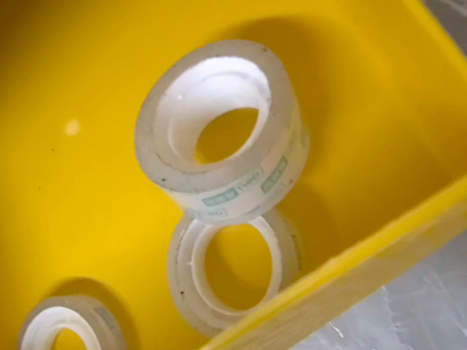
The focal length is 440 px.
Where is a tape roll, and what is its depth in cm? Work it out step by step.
Location: (228, 75)
Edge pixels: (167, 71), (287, 192)
Size in the image = sqrt((287 - 167)**2 + (192 - 71)**2) = 170 px
Physical size ~ 4.5 cm
Depth = focal length * physical size / size in the image = 440 * 4.5 / 170 = 11.6 cm
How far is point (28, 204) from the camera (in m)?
0.169
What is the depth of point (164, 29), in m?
0.148
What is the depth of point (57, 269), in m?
0.164
